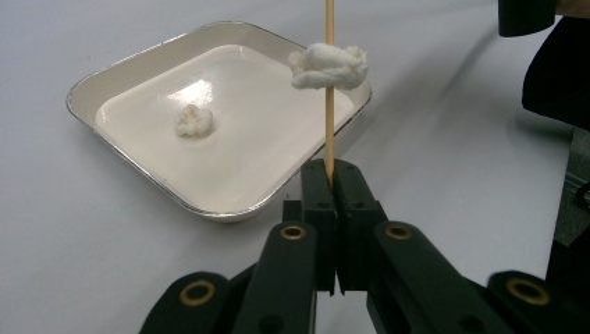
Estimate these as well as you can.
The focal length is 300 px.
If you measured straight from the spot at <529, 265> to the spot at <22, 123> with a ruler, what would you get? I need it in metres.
Around 0.297 metres, point to point.
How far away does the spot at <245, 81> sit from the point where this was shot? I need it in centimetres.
Roughly 22.7 centimetres.
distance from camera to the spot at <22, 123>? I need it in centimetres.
Depth: 18.6 centimetres.
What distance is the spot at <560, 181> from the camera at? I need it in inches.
I'd say 7.3 inches.
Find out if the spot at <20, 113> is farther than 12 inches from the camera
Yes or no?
no
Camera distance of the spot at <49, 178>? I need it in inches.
The camera is 6.4 inches from the spot at <49, 178>.
